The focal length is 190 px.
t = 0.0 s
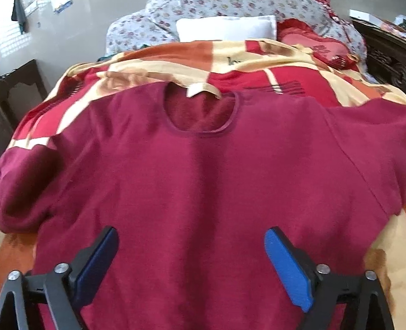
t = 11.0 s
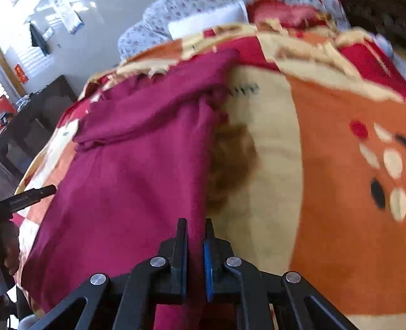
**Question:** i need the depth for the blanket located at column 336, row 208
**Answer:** 14.7 centimetres

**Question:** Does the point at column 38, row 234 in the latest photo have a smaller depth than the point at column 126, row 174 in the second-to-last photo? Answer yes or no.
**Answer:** no

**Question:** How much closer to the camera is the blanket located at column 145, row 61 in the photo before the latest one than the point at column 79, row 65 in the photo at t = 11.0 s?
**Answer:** 95.7 centimetres

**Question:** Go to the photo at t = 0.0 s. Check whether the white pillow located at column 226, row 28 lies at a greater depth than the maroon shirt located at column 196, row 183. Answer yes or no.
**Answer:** yes

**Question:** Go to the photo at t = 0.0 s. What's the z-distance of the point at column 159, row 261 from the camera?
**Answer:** 14.1 centimetres

